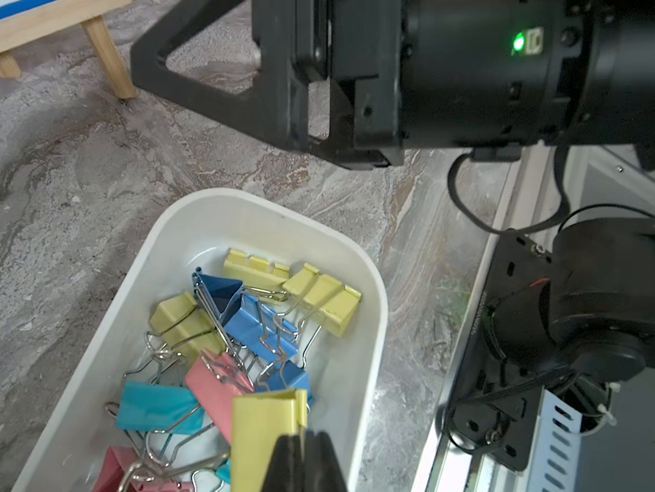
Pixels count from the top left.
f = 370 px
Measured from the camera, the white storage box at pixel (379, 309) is 25.8 cm away.
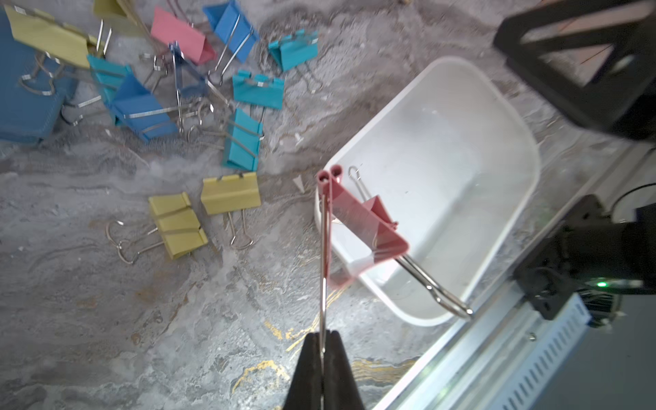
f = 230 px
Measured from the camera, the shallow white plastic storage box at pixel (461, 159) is 30.2 cm away.
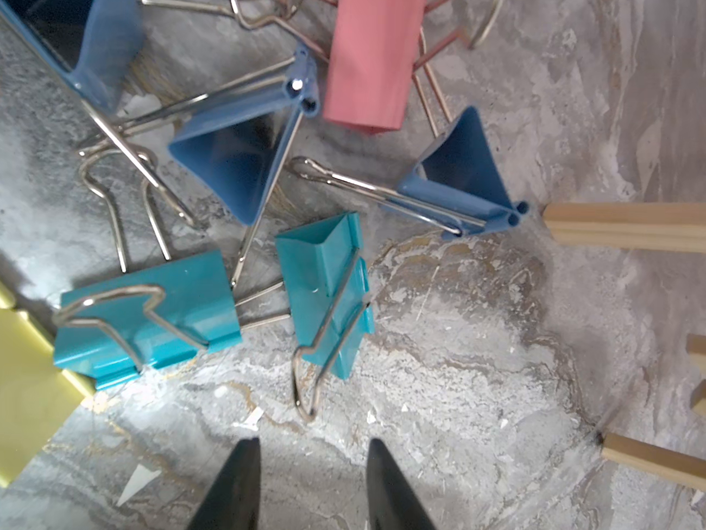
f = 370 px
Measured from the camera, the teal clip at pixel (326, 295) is 13.0 cm away.
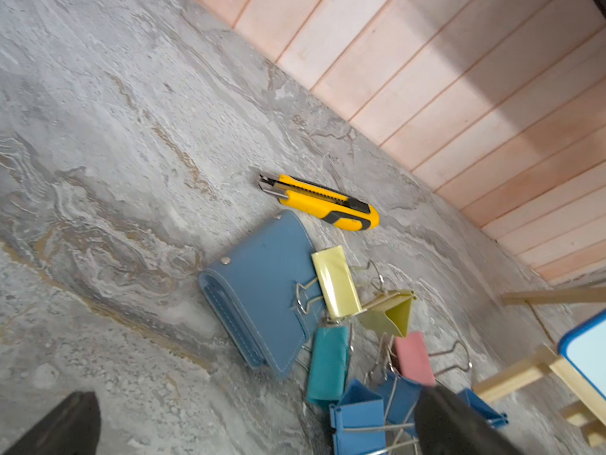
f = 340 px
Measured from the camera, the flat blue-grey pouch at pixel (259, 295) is 22.4 cm away.
